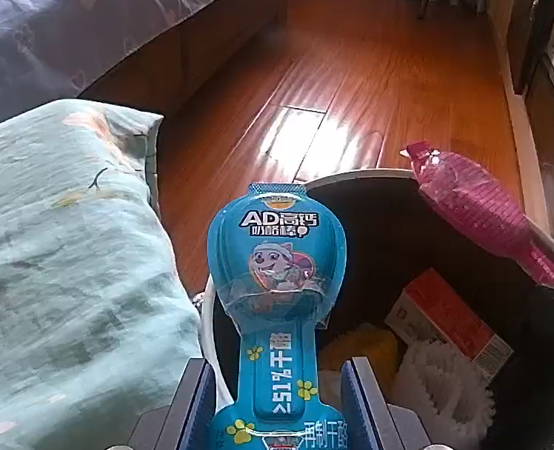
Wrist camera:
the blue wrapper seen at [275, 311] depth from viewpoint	127 mm
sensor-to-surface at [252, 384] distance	113 mm
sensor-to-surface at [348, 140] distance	1104 mm
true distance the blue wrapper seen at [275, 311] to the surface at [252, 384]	23 mm
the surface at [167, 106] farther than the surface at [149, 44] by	166 mm
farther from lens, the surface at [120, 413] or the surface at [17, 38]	the surface at [17, 38]
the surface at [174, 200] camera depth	953 mm
